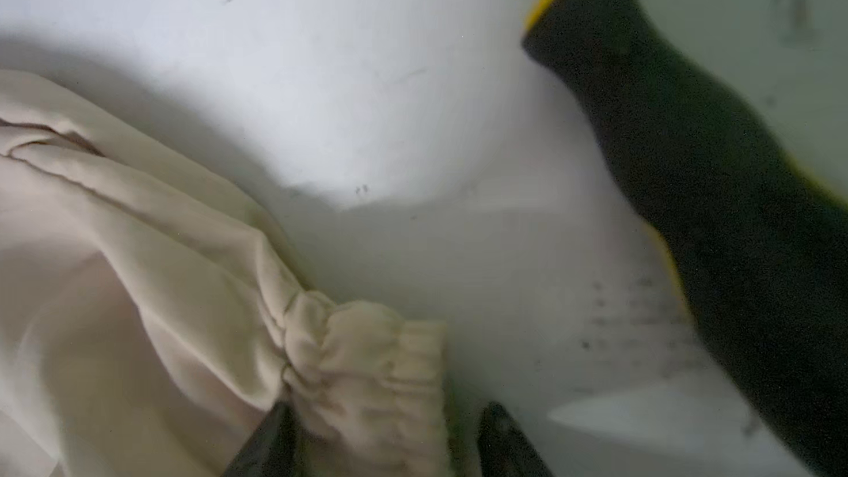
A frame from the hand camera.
From the camera's view, does putting your hand on the right side of the elastic waistband at pixel [371, 360] and pushing move the elastic waistband at pixel [371, 360] toward the black-and-yellow screwdriver at pixel [734, 222]?
no
From the camera, which is not to the right of the other, the black-and-yellow screwdriver at pixel [734, 222] or the elastic waistband at pixel [371, 360]?
the elastic waistband
